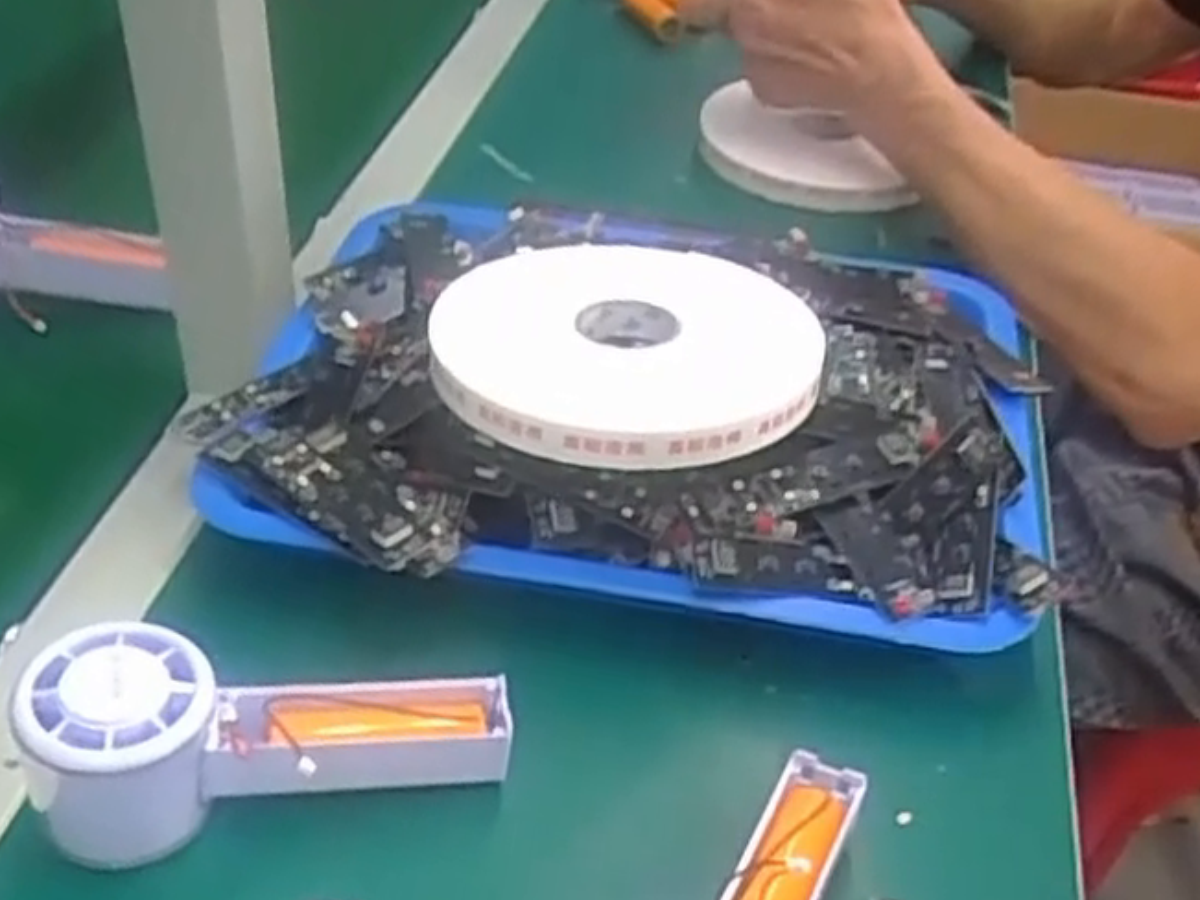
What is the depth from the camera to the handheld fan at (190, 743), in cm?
41.9
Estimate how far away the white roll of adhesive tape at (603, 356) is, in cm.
50.2
